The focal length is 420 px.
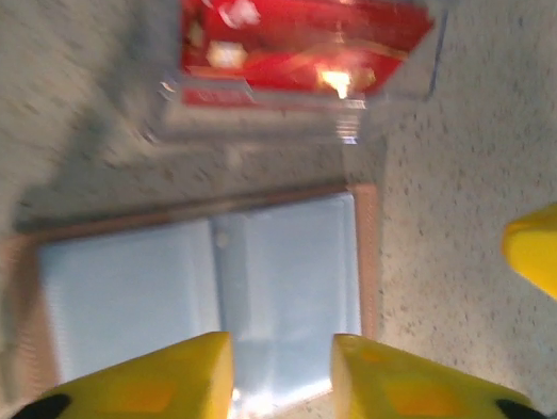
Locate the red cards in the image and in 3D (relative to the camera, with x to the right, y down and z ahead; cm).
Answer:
(297, 37), at (0.6, -5.8, 13.9)

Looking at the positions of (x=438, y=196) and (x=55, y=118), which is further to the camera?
(x=438, y=196)

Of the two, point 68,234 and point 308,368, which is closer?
point 68,234

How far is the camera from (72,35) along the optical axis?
0.14 metres

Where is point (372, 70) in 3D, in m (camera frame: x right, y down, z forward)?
(0.038, -0.056, 0.167)

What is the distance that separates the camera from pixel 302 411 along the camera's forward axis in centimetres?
21.5

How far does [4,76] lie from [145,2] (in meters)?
0.06

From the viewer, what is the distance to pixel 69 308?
0.511ft

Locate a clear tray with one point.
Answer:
(254, 124)

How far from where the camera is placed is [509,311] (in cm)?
28.5

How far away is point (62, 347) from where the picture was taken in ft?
0.51

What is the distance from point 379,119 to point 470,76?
7.0 cm

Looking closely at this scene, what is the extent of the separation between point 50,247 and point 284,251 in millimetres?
93

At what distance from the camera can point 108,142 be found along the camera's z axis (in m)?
0.15

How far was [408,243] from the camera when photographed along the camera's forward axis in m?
0.23

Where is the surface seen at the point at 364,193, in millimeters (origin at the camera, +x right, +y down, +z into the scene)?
(44, -8, 212)

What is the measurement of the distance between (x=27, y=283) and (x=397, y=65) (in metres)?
0.16

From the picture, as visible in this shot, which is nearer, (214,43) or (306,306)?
(214,43)

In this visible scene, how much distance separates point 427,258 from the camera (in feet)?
0.79
